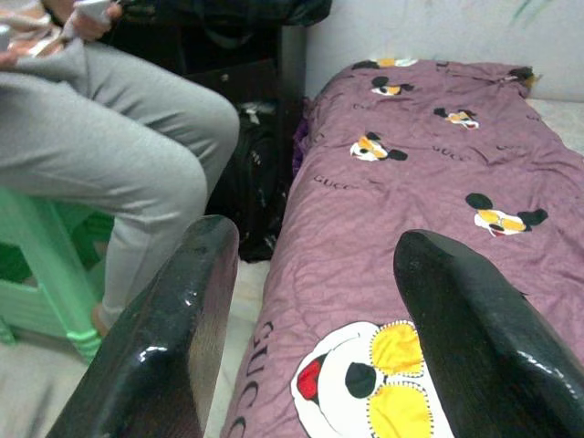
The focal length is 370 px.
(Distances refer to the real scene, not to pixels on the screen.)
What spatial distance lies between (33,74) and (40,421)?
0.733 m

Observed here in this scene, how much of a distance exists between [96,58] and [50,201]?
28.8 cm

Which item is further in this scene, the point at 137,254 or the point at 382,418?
the point at 137,254

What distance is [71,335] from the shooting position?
0.853 m

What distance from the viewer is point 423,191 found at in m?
0.767

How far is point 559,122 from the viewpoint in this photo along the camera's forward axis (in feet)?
3.681

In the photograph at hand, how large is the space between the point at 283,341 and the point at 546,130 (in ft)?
3.165

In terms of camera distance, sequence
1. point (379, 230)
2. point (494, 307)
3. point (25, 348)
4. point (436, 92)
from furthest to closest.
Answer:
point (436, 92)
point (25, 348)
point (379, 230)
point (494, 307)

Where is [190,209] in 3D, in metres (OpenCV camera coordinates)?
(-0.178, -0.014, 0.637)

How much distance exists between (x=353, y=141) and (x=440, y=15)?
65.0 centimetres

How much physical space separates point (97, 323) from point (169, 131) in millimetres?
455

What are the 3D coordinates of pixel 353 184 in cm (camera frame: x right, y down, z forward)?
(12.7, -7.0, 79.4)

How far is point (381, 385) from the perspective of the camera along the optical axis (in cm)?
42.4

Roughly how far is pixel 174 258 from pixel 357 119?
1.018m

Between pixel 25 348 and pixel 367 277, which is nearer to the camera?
pixel 367 277

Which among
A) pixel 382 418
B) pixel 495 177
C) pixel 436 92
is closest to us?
pixel 382 418

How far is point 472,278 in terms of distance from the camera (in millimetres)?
71

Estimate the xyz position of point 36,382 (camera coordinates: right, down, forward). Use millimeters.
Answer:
(-621, 398, 897)

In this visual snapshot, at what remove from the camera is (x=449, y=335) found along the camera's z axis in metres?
0.073

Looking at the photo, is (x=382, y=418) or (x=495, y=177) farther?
(x=495, y=177)

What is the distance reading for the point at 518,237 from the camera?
646 millimetres

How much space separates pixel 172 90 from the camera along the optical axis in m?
0.753

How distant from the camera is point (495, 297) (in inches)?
2.59
